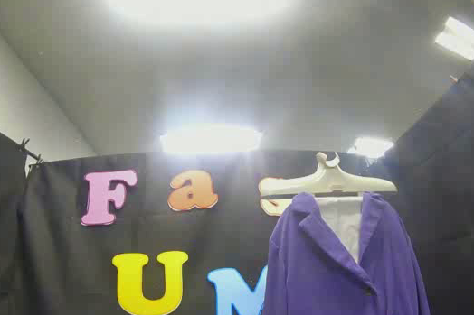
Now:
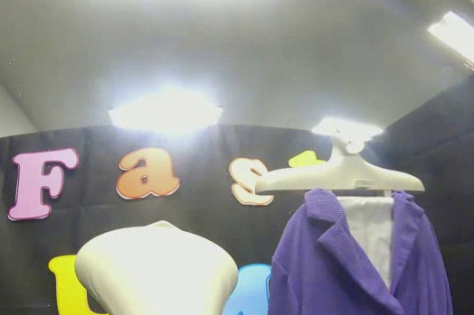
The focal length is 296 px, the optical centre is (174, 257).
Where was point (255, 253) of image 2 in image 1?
hidden
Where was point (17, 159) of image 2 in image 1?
[88, 177]
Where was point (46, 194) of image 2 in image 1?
[112, 205]
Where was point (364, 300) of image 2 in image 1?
[334, 266]
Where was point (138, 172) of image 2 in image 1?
[185, 190]
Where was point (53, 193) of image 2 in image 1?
[117, 205]
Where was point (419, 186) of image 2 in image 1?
[391, 187]
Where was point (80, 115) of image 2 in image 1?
[136, 143]
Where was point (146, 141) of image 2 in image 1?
[191, 164]
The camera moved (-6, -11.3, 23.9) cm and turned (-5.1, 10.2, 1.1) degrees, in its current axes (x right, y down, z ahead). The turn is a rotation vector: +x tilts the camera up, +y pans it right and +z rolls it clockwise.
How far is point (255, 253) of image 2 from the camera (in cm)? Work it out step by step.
In image 1: hidden, so can't triangulate
Estimated depth ≈ 103.9 cm
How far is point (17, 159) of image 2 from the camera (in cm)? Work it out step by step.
In image 1: (88, 177)
Lens distortion: too large to triangulate
Estimated depth ≈ 95.4 cm
